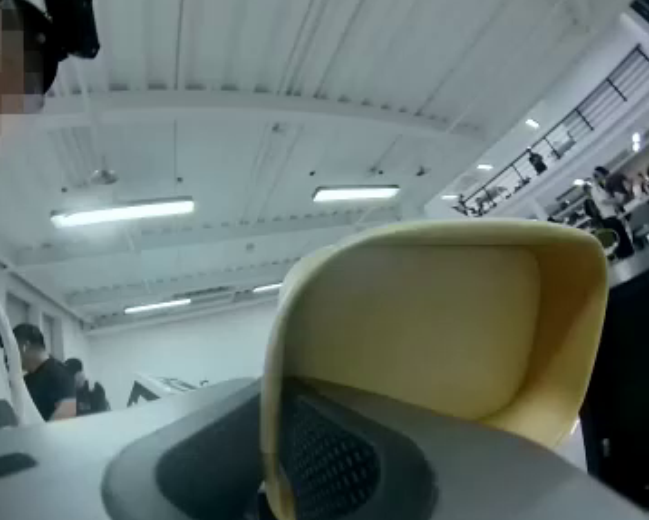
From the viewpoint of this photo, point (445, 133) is 268.4cm away.
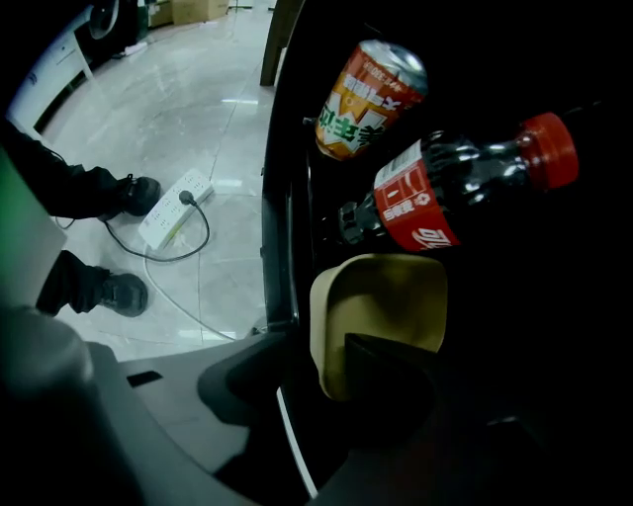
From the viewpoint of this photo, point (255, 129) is 42.5cm away.
